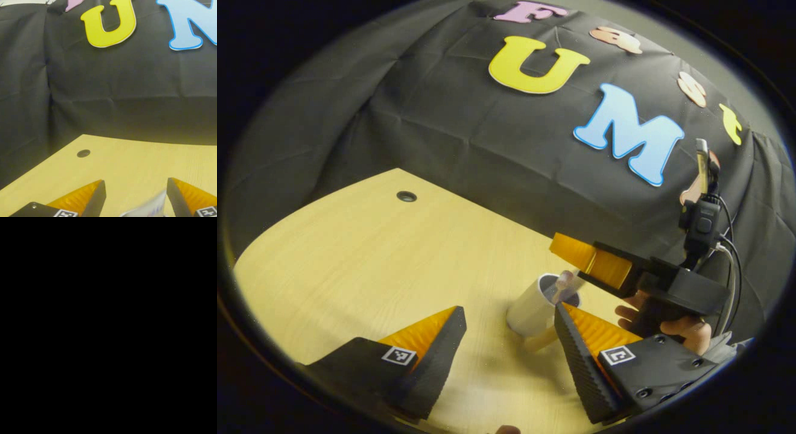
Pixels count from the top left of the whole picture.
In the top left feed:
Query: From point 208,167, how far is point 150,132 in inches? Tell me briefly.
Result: In the real scene, point 208,167 and point 150,132 are separated by 11.8 inches, point to point.
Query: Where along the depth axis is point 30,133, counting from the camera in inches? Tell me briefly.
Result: Seen from the camera, point 30,133 lies at a depth of 32.5 inches.
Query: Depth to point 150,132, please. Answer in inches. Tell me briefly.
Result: The estimated depth of point 150,132 from the camera is 21.2 inches.
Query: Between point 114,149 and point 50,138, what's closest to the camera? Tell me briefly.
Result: From the camera's viewpoint, the closer of point 114,149 and point 50,138 is point 114,149.
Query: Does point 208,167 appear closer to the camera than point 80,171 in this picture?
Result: Yes
